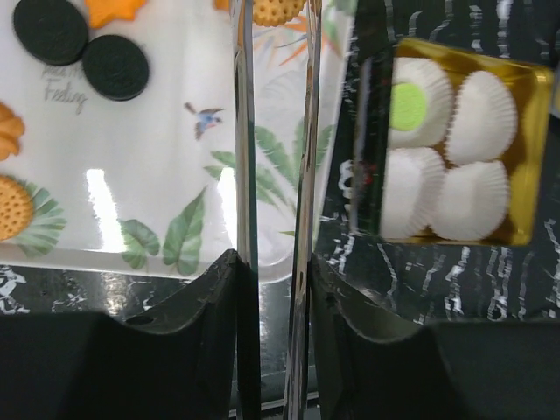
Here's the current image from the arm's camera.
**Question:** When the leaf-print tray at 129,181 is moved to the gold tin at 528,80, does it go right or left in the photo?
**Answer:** right

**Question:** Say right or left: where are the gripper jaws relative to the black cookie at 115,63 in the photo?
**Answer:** right

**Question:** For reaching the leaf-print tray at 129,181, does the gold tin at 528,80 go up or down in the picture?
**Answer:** down

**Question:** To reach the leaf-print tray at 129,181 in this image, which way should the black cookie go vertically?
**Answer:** down

